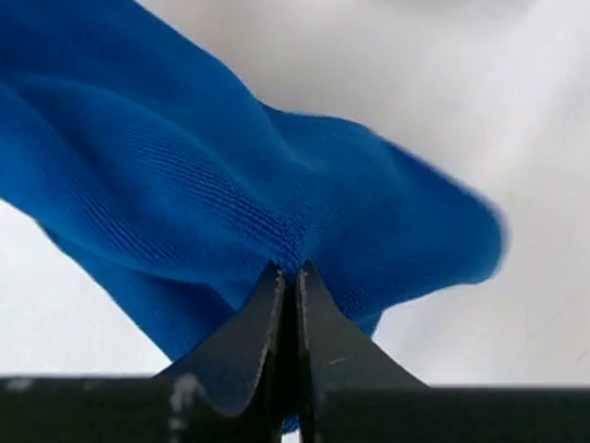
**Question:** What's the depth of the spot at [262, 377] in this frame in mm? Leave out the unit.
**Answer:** 84

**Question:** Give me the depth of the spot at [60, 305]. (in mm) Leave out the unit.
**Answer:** 402

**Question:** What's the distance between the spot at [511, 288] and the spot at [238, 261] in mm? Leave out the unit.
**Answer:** 246

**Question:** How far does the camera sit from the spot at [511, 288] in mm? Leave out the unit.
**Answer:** 370

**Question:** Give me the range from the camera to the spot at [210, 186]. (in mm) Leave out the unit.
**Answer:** 174

